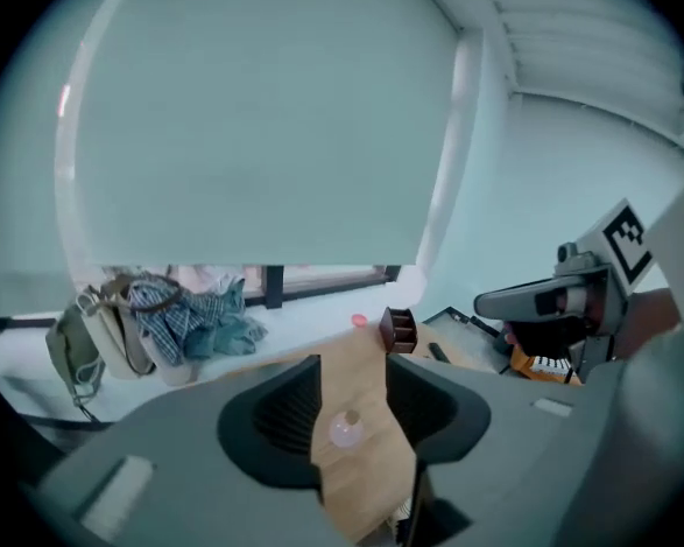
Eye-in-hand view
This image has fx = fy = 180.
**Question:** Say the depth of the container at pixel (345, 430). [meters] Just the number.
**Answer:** 0.347

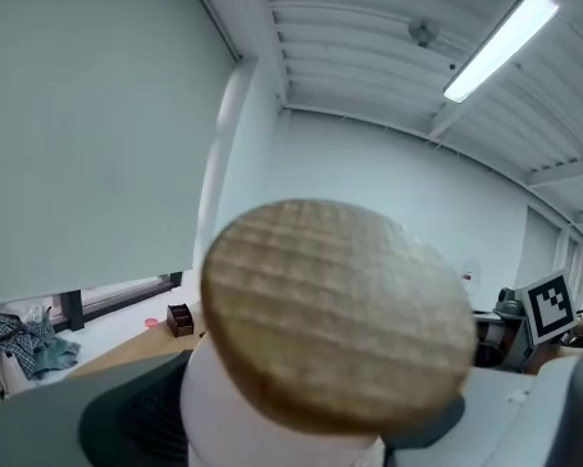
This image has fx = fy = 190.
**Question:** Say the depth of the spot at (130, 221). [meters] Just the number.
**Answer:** 0.867

